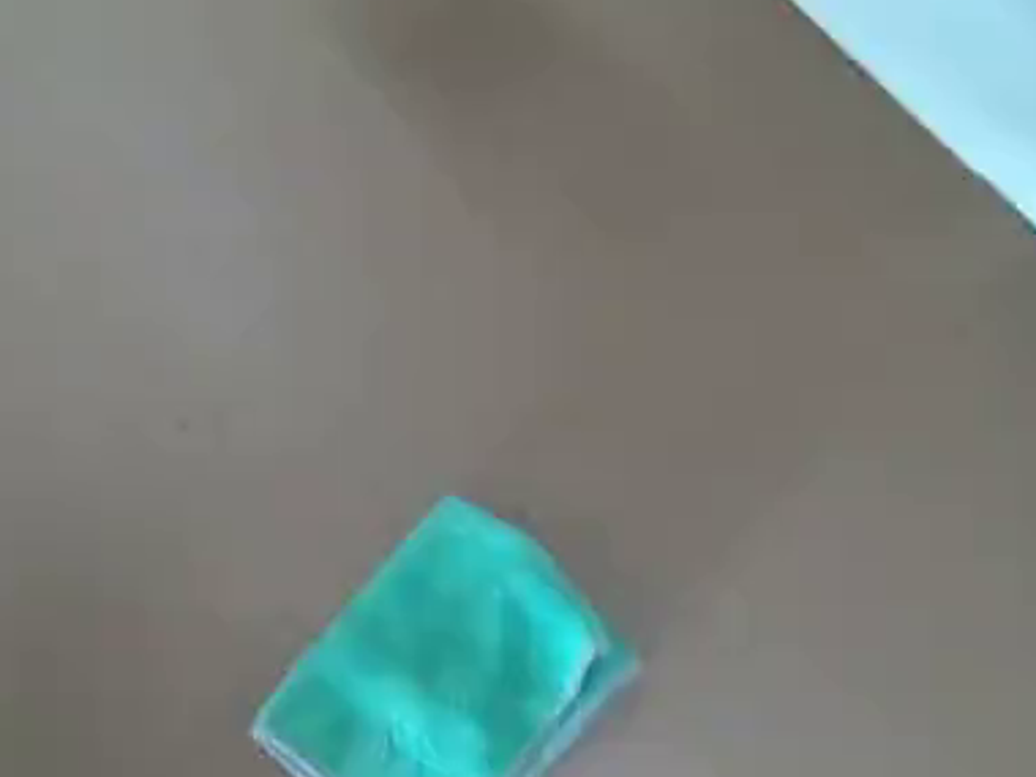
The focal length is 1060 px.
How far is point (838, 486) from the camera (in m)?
0.50
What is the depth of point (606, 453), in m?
0.52
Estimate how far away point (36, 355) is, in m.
0.57
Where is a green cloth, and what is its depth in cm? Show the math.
Position in the image: (456, 674)
Opposite edges: (352, 602), (539, 770)
Apparent size = √((539 - 352)² + (770 - 602)²) = 251 px
Actual size ≈ 11.3 cm
Depth = focal length · actual size / apparent size = 1060 · 11.3 / 251 = 47.7 cm
